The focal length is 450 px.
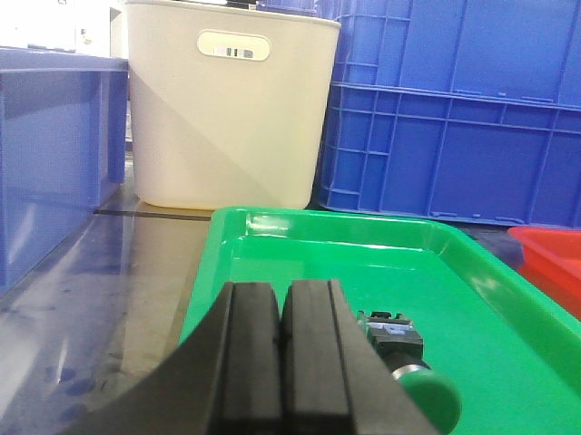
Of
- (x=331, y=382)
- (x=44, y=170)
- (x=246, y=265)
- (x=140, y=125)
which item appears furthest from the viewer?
(x=140, y=125)

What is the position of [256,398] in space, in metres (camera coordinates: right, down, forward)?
(-0.003, 0.032, 0.072)

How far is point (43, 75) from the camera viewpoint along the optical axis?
338mm

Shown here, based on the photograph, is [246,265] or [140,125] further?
[140,125]

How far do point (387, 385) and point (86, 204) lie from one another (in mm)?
456

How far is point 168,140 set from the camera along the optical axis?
511 mm

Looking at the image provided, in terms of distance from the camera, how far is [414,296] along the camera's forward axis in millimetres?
380

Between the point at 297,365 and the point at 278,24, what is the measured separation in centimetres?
45.5

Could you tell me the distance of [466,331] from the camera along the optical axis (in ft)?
1.090

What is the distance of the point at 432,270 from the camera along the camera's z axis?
435mm

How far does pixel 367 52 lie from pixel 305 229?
228 millimetres

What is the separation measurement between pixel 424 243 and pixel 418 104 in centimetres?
17.6

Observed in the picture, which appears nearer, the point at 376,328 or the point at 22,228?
the point at 376,328

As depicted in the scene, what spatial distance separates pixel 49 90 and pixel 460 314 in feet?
1.198

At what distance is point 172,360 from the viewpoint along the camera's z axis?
8.0cm

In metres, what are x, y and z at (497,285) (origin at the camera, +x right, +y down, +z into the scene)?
(0.180, 0.071, 0.372)

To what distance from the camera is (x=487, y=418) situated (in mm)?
246

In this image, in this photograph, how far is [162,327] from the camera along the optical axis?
0.301 metres

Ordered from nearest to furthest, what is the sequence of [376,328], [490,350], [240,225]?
[376,328], [490,350], [240,225]

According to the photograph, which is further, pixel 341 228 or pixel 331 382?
pixel 341 228

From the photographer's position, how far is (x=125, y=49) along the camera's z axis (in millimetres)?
537

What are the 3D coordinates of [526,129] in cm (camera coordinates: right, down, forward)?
(31.0, -8.8, 56.6)
